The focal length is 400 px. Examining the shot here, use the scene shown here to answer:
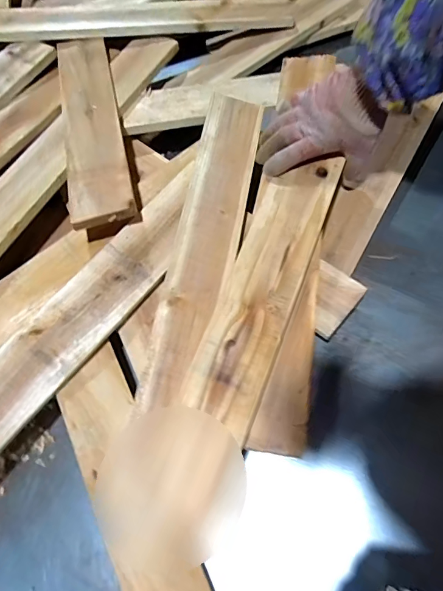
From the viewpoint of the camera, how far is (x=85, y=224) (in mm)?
495

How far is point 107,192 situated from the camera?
0.505m

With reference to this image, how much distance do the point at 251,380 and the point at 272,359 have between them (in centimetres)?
3.2

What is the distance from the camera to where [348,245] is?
0.559 metres

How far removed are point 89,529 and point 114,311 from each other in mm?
249

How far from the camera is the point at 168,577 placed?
404 mm

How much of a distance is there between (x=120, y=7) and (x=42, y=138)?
1.090ft

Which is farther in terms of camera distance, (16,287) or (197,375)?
(16,287)

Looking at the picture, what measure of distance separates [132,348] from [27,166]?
11.69 inches

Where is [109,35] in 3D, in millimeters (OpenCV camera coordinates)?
(-190, -442, 685)

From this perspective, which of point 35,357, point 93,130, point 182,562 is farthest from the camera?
point 93,130

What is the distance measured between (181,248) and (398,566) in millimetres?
411

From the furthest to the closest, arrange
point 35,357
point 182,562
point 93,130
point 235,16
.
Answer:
point 235,16 > point 93,130 > point 35,357 > point 182,562

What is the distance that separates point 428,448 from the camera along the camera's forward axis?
1.480 ft

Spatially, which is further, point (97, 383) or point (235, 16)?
point (235, 16)

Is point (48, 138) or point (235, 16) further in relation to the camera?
point (235, 16)

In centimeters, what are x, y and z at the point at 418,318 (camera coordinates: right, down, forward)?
(25.1, 3.0, 51.5)

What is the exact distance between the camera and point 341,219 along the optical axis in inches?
22.38

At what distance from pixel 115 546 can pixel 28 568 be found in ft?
0.389

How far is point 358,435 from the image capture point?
1.499 ft

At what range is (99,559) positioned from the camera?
17.42 inches

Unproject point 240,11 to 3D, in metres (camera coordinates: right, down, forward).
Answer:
(0.033, -0.504, 0.718)

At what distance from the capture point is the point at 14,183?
0.545m
